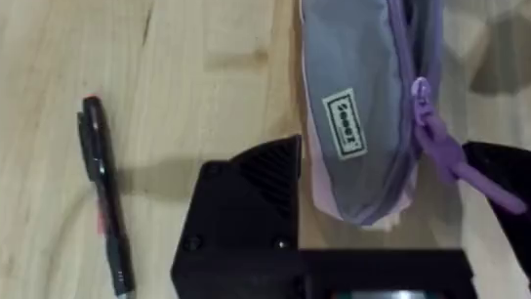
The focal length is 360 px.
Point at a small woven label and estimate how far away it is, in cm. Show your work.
Pixel: (345, 123)
Edge pixels: (337, 93), (355, 156)
Size in the image = sqrt((355 - 337)**2 + (156 - 93)**2) = 66 px
True size ~ 3.9 cm
Distance from the camera = focal length * true size / size in the image = 360 * 3.9 / 66 = 21.3 cm
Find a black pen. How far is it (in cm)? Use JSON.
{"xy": [102, 195], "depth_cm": 22.6}
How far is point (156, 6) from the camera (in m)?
0.267
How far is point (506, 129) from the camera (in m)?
0.286
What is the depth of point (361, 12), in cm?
20.8
